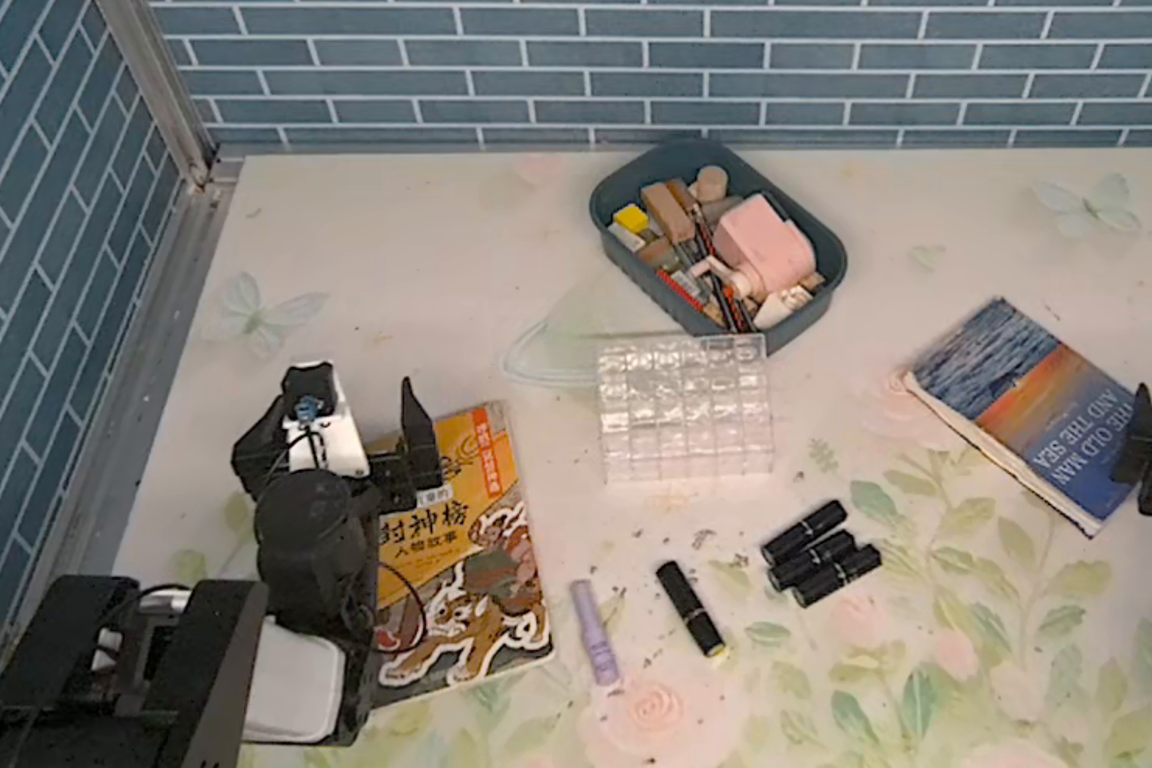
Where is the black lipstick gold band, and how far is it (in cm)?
(706, 631), 89.1 cm
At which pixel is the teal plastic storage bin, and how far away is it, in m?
(703, 230), 1.119 m
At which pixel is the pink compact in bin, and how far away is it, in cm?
(753, 237), 106.8 cm
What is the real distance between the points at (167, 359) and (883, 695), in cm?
71.4
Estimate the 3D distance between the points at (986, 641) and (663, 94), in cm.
62.8
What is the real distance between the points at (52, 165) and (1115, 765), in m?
0.993
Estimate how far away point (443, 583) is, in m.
0.912
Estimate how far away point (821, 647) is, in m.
0.897
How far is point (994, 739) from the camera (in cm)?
85.3
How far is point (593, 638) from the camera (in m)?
0.886
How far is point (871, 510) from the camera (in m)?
0.970
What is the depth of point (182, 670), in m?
0.482
